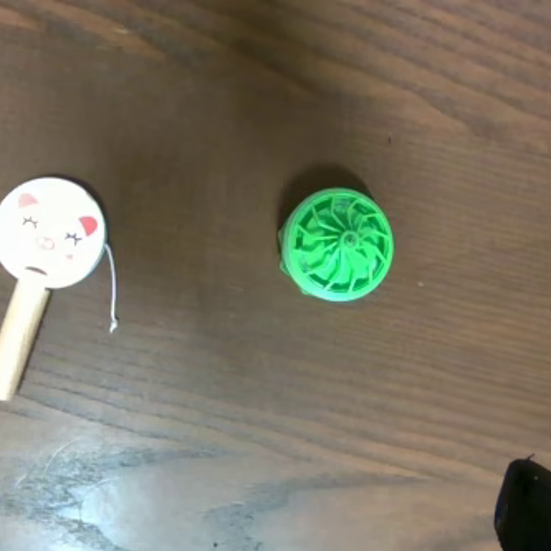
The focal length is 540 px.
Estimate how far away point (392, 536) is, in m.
0.27
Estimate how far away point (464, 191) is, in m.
0.28
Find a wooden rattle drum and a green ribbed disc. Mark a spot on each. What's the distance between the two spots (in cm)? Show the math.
Wooden rattle drum: pixel (40, 249), depth ~ 24.1 cm
Green ribbed disc: pixel (338, 245), depth ~ 24.1 cm
Gap across the image ~ 13.4 cm
Depth gap = 24.1 - 24.1 = 0.0 cm
Total distance = sqrt(gap across the image**2 + depth gap**2) = sqrt(13.4**2 + 0.0**2) = 13.4 cm
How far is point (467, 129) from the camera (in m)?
0.28
